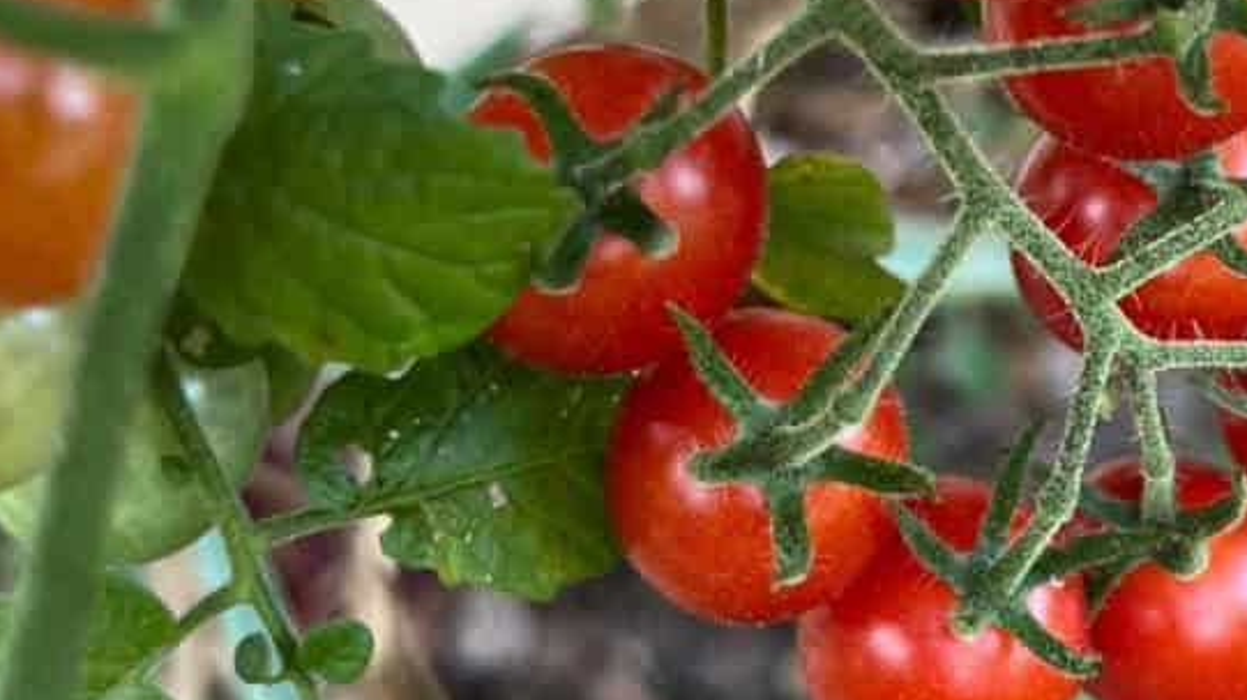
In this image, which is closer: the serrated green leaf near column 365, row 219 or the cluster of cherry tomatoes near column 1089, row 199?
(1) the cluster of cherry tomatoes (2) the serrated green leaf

2

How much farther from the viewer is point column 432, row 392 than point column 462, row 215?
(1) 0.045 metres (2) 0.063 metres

1

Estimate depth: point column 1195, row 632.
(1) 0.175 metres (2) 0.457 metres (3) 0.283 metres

3

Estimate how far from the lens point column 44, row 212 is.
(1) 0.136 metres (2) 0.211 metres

2

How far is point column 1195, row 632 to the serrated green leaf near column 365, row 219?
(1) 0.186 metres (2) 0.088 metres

2

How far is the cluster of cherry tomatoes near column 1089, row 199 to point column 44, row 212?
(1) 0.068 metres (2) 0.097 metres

2

